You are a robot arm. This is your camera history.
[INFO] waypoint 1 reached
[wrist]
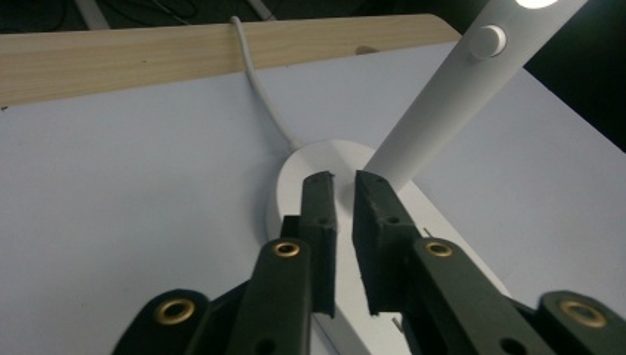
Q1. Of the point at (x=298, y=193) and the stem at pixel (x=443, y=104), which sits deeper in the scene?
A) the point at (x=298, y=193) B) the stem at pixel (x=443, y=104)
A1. A

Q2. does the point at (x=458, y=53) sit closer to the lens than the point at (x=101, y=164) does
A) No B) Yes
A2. B

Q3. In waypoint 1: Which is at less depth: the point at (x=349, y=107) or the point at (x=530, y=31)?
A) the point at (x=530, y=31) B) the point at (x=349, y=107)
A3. A

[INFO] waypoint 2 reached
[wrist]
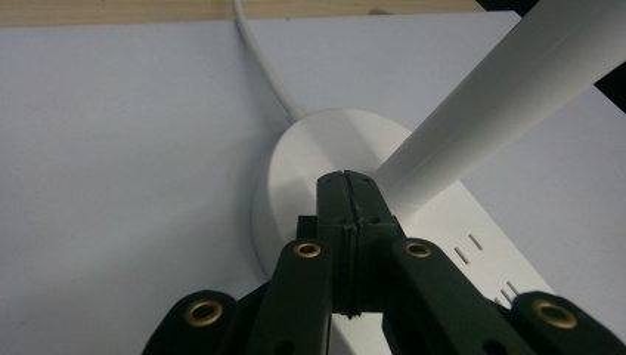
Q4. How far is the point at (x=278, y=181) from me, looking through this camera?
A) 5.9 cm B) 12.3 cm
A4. B

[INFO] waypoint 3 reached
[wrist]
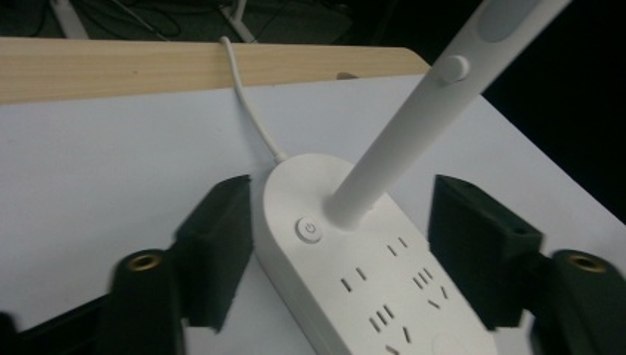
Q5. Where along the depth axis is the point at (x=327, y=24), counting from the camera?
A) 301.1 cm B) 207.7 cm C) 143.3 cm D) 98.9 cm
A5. B

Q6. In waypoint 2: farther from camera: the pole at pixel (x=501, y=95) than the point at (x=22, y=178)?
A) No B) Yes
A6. A

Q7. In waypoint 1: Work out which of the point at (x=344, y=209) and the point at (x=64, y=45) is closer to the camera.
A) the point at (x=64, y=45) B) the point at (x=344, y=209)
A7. B

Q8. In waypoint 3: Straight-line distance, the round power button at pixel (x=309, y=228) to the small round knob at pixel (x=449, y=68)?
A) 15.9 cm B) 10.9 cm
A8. B

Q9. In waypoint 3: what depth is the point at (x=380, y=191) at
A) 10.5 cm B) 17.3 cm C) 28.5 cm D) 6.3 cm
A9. B

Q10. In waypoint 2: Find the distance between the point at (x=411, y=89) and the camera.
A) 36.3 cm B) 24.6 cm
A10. B

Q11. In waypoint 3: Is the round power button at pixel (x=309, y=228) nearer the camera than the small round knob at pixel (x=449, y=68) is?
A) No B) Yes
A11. A

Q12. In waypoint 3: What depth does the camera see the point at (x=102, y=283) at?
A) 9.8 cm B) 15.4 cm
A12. B

